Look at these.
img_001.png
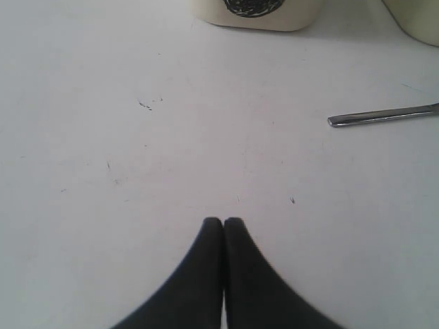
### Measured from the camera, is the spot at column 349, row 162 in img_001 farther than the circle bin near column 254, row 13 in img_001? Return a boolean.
false

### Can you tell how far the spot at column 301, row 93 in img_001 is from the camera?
Close to 338mm.

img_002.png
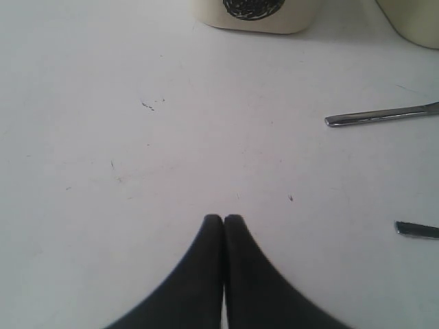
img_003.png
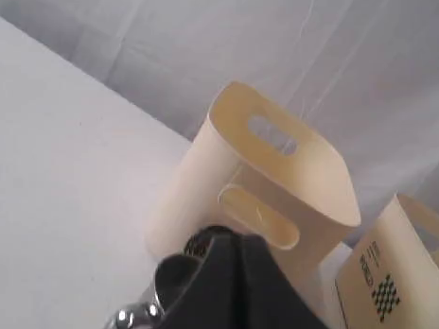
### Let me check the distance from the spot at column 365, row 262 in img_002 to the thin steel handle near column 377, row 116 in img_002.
About 158mm apart.

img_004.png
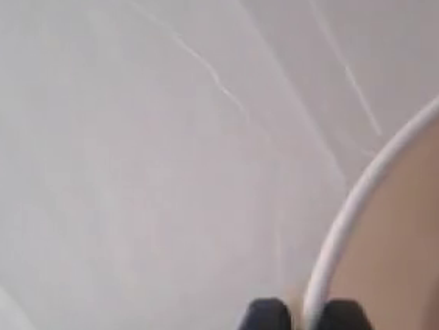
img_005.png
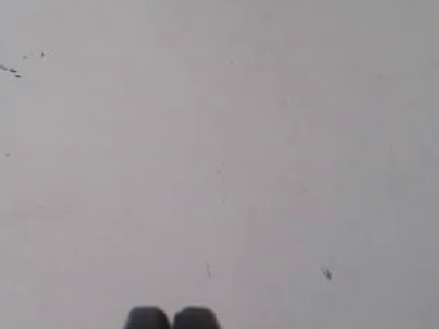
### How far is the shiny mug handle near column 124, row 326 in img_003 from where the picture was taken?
The shiny mug handle near column 124, row 326 in img_003 sits about 297mm away.

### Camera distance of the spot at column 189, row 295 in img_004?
Around 647mm.

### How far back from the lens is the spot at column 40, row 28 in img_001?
Looks like 364mm.

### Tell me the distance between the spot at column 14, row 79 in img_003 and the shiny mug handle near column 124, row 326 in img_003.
Roughly 409mm.

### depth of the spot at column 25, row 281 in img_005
About 235mm from the camera.

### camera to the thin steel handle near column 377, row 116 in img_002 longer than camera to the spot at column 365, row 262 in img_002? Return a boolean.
true

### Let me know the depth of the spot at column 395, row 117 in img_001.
Its depth is about 328mm.

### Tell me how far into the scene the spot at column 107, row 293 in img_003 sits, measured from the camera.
The camera is 397mm from the spot at column 107, row 293 in img_003.

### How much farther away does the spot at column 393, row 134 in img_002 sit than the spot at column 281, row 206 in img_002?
I'd say 66mm.

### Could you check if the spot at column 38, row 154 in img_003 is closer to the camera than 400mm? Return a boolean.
false

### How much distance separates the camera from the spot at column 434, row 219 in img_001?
Somewhere near 258mm.

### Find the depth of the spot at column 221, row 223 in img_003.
Somewhere near 426mm.

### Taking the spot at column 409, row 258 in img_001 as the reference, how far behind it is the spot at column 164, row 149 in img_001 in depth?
Approximately 38mm.

